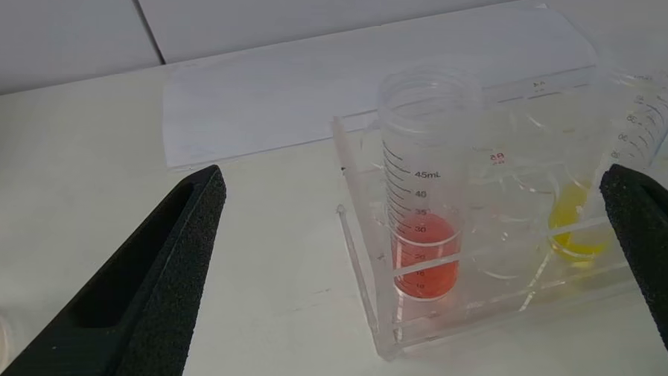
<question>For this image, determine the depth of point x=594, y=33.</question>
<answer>0.350 meters</answer>
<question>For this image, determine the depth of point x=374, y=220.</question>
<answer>0.261 meters</answer>
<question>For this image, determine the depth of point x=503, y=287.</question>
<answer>0.227 meters</answer>
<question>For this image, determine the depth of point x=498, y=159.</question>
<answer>0.280 meters</answer>
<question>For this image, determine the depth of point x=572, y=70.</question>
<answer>0.324 meters</answer>
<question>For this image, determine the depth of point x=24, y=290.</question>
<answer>0.260 meters</answer>
